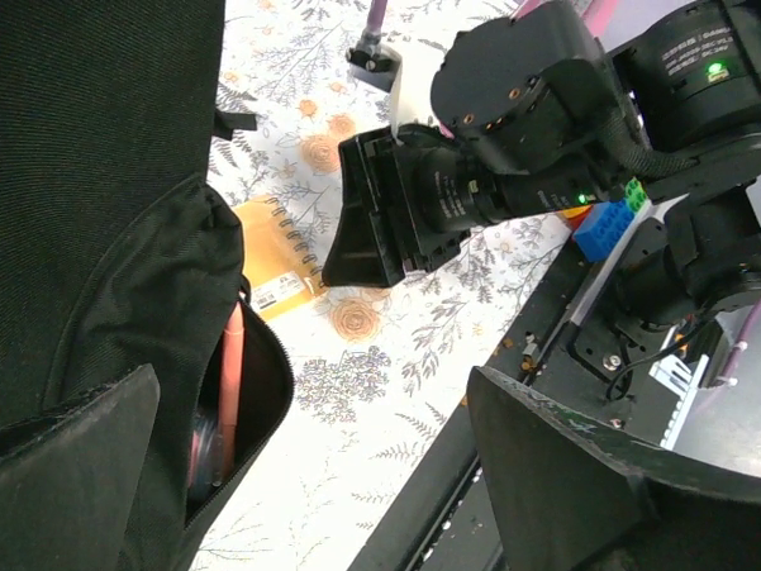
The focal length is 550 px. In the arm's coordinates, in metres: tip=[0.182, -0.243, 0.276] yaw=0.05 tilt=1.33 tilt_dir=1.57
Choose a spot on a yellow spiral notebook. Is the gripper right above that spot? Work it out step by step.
Yellow spiral notebook: at (281, 271)
Spot straight below the gripper: (251, 471)
Error right in the image: about 0.027 m
Error up in the image: about 0.181 m
Image right, in the arm's axes = (cos(yaw), sin(yaw)) = (cos(0.05), sin(0.05)) = (0.999, 0.050)
Image up, in the arm's axes = (-sin(yaw), cos(yaw)) = (-0.050, 0.999)
Move = error right * image right + error up * image up = 0.027 * (0.999, 0.050) + 0.181 * (-0.050, 0.999) = (0.018, 0.182) m
Goal = tip + move = (0.182, -0.243) + (0.018, 0.182) = (0.200, -0.061) m
Length of the move = sqrt(0.018^2 + 0.182^2) = 0.183 m
Lined up (within 0.02 m)? 0.183 >= 0.02, so no
